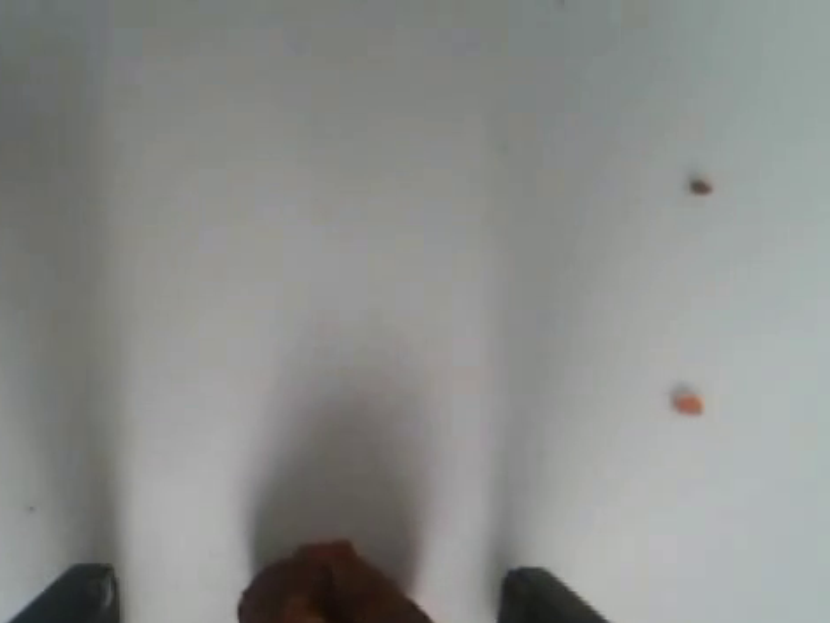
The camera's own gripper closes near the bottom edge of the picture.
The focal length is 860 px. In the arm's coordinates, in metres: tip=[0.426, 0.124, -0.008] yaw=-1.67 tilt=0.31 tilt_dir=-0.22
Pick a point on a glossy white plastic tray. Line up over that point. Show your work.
Glossy white plastic tray: at (276, 264)
Where the gripper would land: (304, 618)
Offset right in the image ≈ -0.004 m
Offset up in the image ≈ 0.050 m
Image right, in the arm's axes = (cos(yaw), sin(yaw)) = (cos(-1.67), sin(-1.67)) = (-0.099, -0.995)
Image up, in the arm's axes = (-sin(yaw), cos(yaw)) = (0.995, -0.099)
Move = offset right × image right + offset up × image up = -0.004 × (-0.099, -0.995) + 0.050 × (0.995, -0.099) = (0.050, -0.001) m
Goal = tip + move = (0.426, 0.124) + (0.050, -0.001) = (0.476, 0.123) m
Distance to move = √(0.050² + (-0.001)²) = 0.050 m
Lined up already (within 0.02 m)? 0.050 ≥ 0.02, so no
